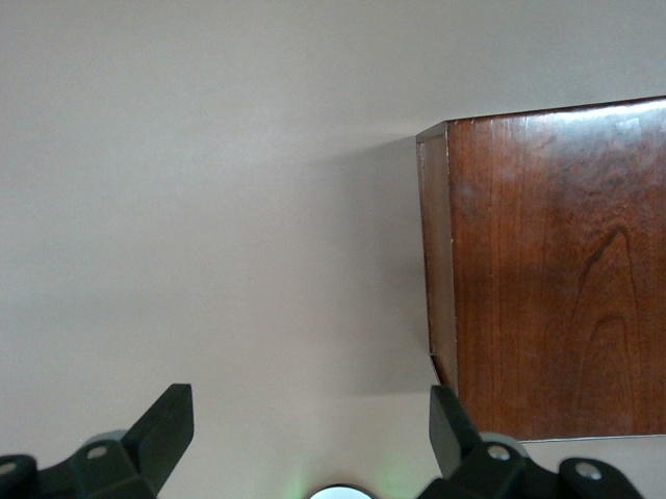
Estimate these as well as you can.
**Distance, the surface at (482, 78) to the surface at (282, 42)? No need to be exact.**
About 28 cm

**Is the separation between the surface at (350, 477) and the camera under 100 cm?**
Yes

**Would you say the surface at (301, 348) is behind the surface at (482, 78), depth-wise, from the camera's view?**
Yes

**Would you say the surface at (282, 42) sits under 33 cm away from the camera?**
No

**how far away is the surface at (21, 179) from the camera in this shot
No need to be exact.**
About 63 cm

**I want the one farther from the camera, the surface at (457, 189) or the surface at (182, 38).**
The surface at (182, 38)

